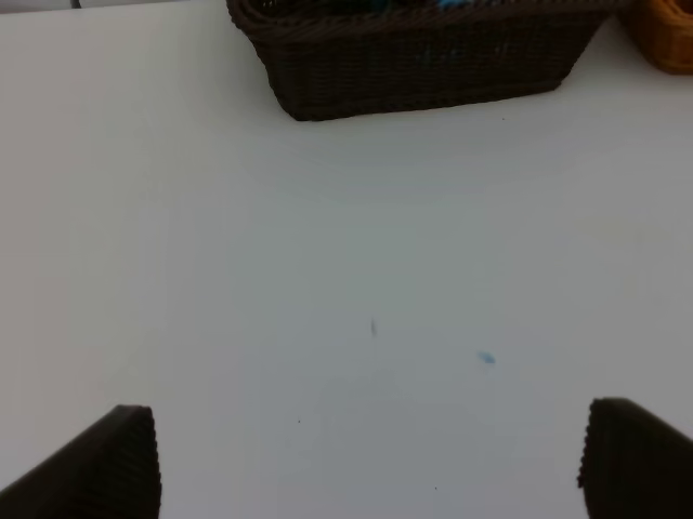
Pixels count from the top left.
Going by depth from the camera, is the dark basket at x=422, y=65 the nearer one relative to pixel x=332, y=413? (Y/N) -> N
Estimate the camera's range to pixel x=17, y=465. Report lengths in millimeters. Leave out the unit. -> 362
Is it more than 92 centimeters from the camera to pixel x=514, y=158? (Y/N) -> N
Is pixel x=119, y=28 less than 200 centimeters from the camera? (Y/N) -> Y
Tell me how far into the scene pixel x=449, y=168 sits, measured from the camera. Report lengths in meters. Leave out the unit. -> 0.519
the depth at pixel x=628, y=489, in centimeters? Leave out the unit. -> 10.5
